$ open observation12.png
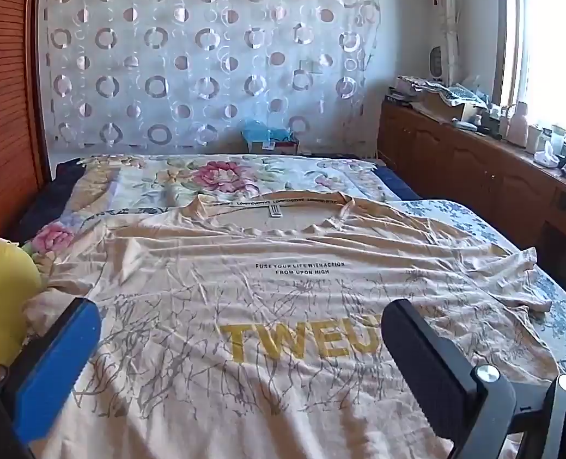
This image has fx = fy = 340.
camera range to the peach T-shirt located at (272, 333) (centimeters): 30
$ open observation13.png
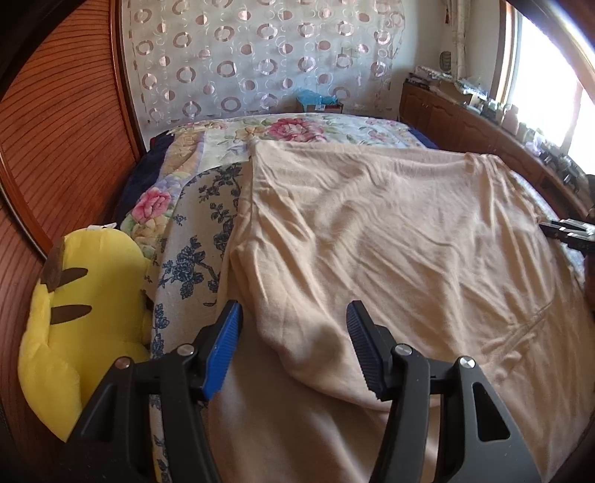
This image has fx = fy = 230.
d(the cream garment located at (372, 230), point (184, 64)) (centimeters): 190
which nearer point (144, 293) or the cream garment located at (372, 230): cream garment located at (372, 230)
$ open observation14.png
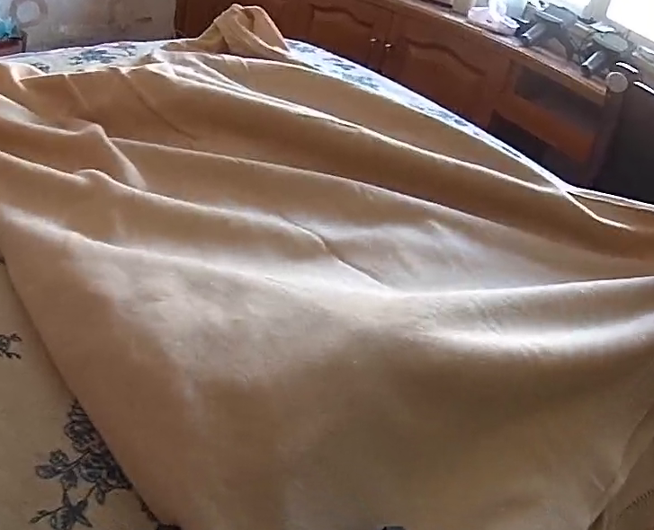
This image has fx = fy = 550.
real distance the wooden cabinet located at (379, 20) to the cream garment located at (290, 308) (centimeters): 154
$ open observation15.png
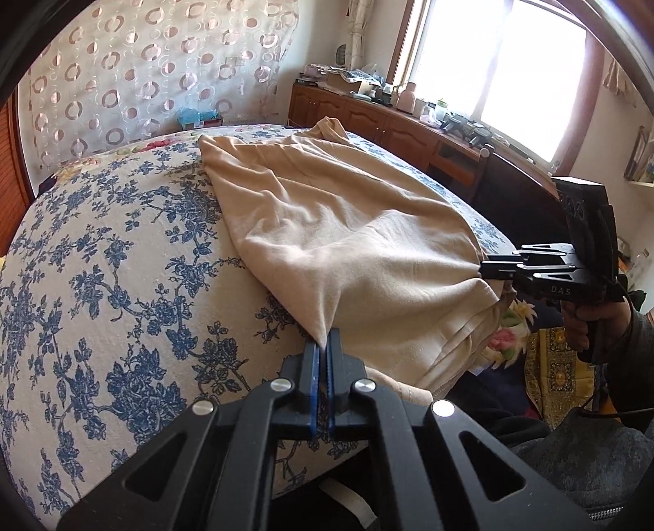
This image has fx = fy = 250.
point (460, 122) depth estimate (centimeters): 115
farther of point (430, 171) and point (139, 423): point (430, 171)
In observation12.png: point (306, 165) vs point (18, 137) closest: point (18, 137)
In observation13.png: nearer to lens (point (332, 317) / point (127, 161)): point (332, 317)
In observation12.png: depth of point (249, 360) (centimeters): 27
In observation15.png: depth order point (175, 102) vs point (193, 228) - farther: point (175, 102)
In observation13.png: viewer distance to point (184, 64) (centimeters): 116
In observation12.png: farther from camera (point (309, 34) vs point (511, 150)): point (309, 34)
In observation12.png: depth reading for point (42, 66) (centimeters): 152
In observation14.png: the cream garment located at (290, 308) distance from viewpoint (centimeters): 14
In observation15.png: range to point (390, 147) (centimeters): 137
